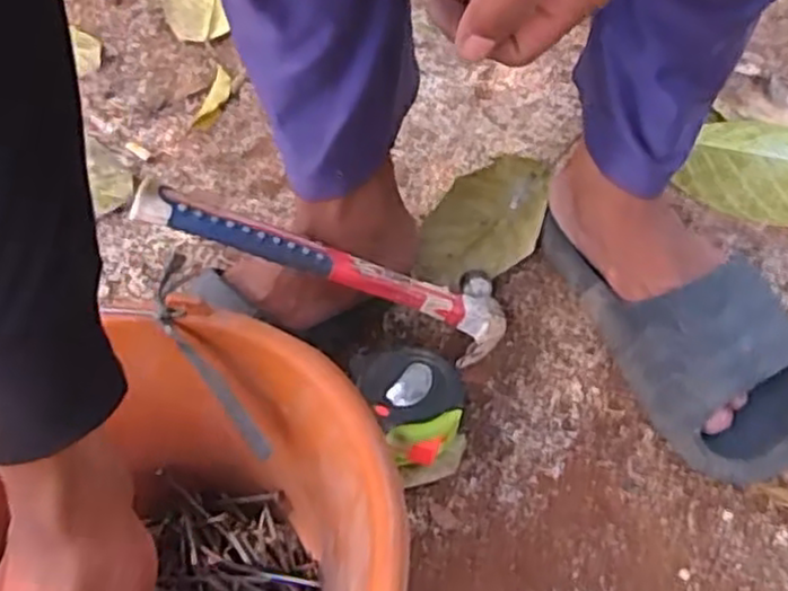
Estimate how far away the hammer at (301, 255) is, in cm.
55.3
